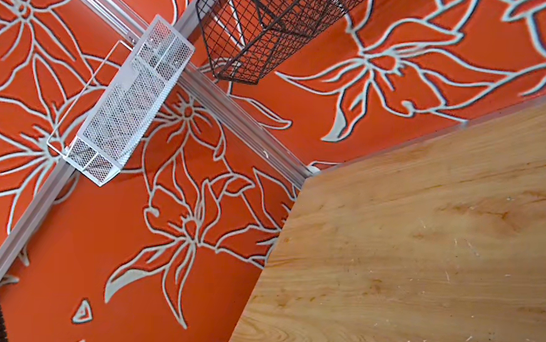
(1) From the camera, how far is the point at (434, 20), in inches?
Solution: approx. 24.9 in
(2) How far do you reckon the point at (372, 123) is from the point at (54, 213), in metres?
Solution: approx. 0.579 m
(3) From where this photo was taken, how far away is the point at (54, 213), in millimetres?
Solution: approx. 680 mm
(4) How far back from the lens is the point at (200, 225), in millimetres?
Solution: approx. 848 mm
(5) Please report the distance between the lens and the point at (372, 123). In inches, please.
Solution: approx. 31.9 in
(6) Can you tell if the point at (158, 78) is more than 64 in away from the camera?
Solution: no
